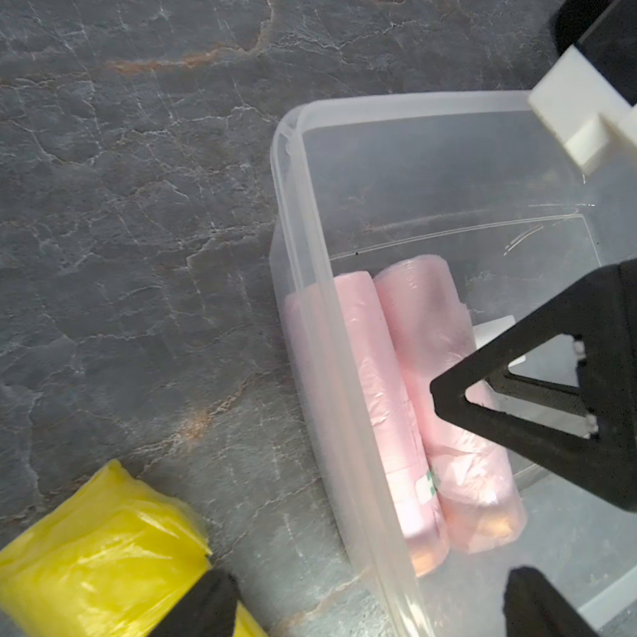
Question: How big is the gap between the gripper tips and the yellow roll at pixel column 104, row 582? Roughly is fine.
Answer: 9 centimeters

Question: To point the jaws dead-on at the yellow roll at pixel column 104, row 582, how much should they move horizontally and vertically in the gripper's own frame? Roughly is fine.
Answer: left: 8 centimeters, down: 3 centimeters

